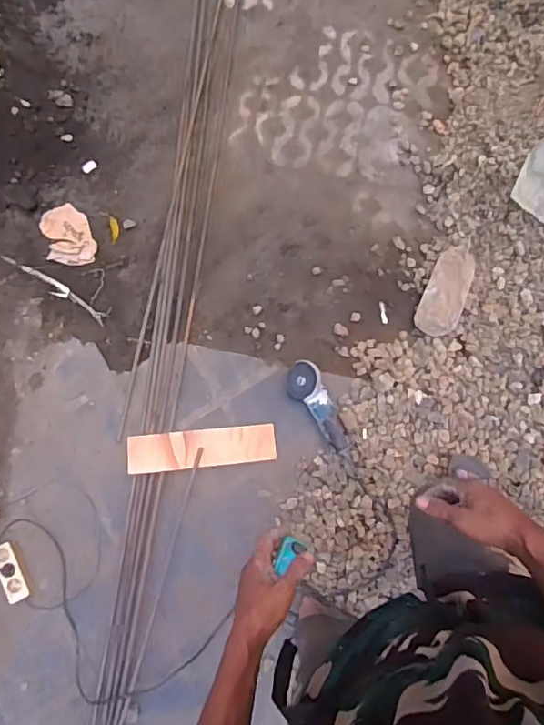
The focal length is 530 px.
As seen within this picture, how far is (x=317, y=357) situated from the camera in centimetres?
157.4

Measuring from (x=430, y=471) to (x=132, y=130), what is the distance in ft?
4.75

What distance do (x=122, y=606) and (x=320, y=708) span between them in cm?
100.1

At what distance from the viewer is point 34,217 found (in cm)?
167.6

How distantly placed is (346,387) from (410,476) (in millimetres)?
297

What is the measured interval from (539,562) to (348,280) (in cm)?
118.8

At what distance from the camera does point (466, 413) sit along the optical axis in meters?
1.41

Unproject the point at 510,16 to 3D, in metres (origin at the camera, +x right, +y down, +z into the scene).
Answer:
(0.776, -1.121, 1.705)

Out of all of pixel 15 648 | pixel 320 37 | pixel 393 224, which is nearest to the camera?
pixel 15 648

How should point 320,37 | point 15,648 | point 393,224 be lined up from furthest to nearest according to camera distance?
point 320,37 > point 393,224 > point 15,648

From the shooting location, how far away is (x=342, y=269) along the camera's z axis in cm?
163.0

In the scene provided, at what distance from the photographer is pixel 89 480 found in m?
1.48

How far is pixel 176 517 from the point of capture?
4.621ft

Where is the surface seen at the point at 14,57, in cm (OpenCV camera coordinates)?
(-86.6, -102.4, 180.9)

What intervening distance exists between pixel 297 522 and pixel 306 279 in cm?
72.0

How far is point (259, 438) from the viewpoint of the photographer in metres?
1.45

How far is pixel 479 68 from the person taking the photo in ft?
5.61

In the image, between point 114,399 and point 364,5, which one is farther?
point 364,5

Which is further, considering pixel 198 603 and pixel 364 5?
pixel 364 5

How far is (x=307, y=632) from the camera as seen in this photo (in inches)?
36.68

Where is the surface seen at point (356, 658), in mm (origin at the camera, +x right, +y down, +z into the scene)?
(90, 317, 558)

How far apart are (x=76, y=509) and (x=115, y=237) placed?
0.83 metres

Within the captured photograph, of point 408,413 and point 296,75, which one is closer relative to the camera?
point 408,413
